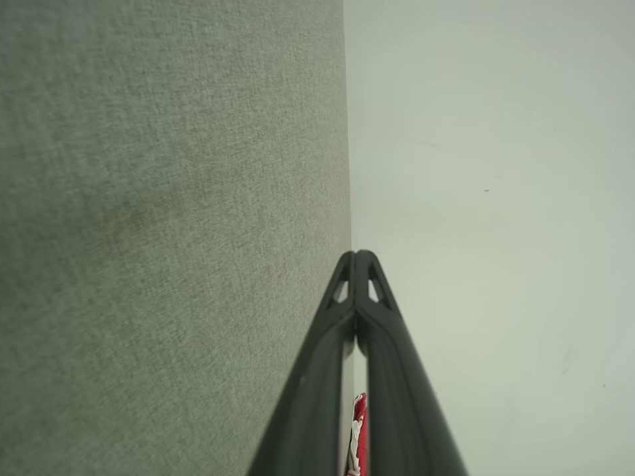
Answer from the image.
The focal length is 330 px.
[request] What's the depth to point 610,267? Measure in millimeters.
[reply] About 420 millimeters.
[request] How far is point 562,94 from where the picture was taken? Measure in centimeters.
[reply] About 33.1 centimeters.
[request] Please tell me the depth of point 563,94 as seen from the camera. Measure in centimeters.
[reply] About 33.1 centimeters.
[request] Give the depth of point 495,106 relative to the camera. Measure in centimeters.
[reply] About 36.0 centimeters.
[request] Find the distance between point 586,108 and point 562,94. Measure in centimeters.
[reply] About 3.6 centimeters.
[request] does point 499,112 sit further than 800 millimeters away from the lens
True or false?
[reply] False.
